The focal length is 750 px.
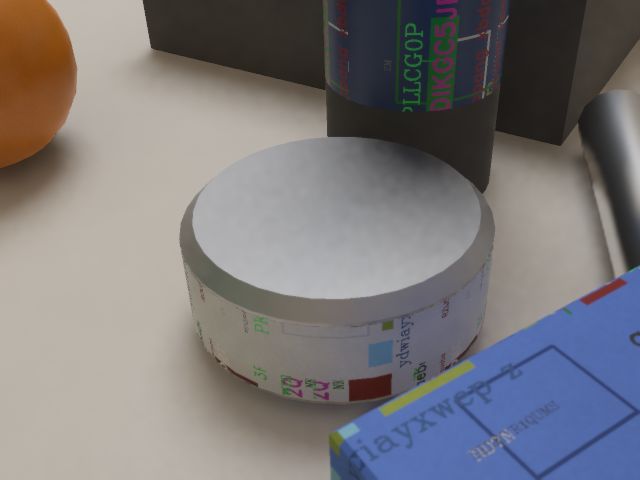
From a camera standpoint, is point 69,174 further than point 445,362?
Yes

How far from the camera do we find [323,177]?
0.701 feet

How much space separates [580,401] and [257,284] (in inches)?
3.69

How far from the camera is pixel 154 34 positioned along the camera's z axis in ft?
1.250

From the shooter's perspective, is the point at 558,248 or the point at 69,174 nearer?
the point at 558,248

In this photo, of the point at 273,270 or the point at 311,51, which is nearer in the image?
the point at 273,270

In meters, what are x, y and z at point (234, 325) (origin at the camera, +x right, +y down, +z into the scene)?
(-0.021, 0.021, 0.182)

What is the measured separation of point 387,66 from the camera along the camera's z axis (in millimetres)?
227

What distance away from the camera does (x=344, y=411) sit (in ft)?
0.621

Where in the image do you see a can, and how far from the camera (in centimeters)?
[338, 268], 18.0 centimeters

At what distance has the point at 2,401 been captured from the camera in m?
0.196

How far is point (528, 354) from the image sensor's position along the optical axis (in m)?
0.103

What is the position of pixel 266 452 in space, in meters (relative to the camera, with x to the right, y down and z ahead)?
(-0.013, 0.051, 0.180)

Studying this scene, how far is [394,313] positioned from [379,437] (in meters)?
0.080

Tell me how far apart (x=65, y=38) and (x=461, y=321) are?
186 mm

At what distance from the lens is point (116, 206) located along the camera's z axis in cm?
26.9

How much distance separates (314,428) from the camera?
0.185 m

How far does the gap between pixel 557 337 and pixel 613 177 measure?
0.144 metres
